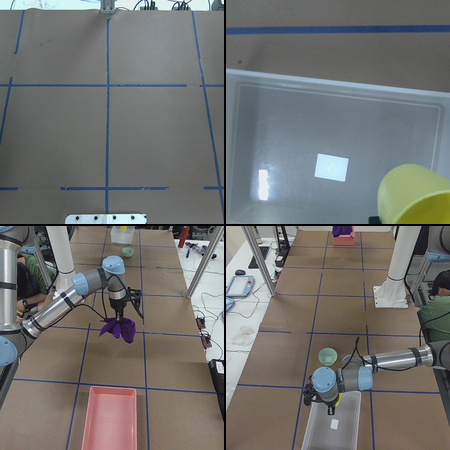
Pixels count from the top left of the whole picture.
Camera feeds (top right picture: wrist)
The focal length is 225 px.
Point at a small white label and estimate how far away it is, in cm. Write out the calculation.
Location: (332, 166)
Endpoints: (316, 165), (346, 170)
Size in pixels = √((346 − 316)² + (170 − 165)²) = 30 px
Real size ≈ 4.4 cm
Distance from the camera = focal length × real size / size in pixels = 225 × 4.4 / 30 = 33.0 cm
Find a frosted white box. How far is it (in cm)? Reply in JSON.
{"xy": [355, 100], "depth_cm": 31.4}
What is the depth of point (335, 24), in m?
0.311
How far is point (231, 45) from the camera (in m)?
0.318
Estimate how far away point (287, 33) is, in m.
0.314
